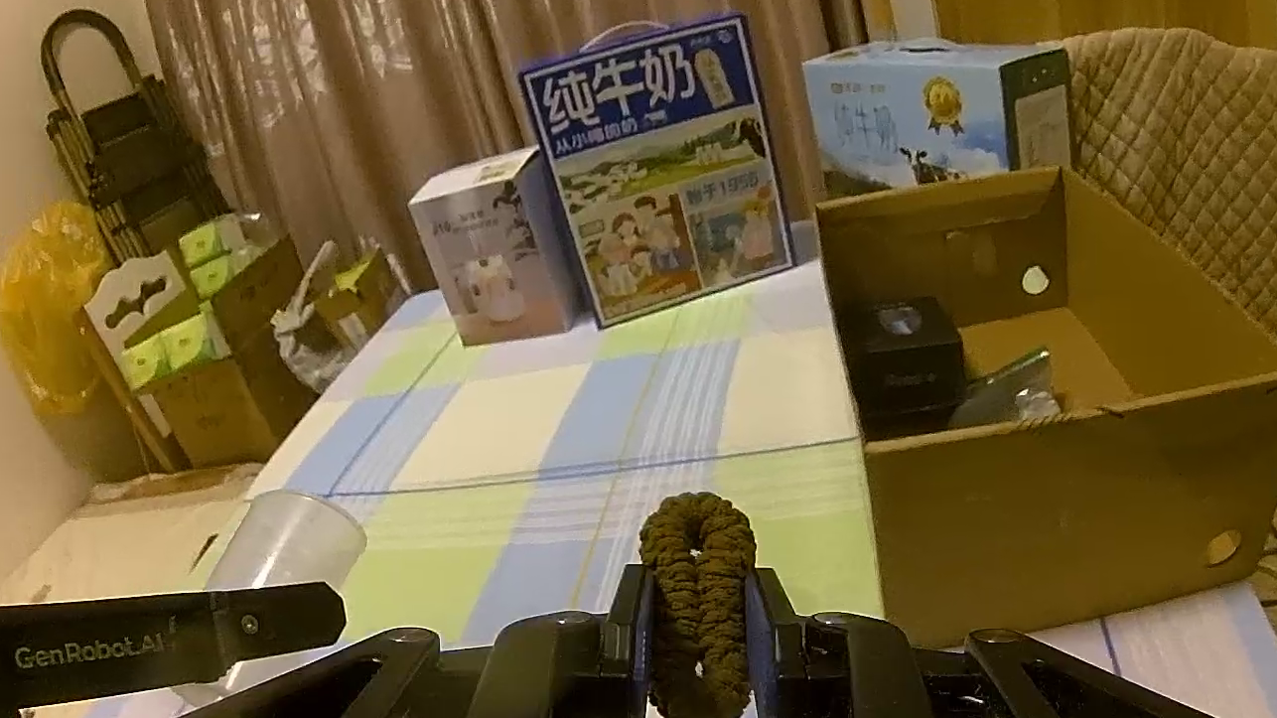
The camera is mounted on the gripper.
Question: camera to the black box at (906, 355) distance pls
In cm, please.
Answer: Maybe 46.7 cm.

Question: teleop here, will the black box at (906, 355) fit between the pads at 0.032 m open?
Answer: no

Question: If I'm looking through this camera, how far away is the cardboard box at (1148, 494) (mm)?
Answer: Estimated at 285 mm.

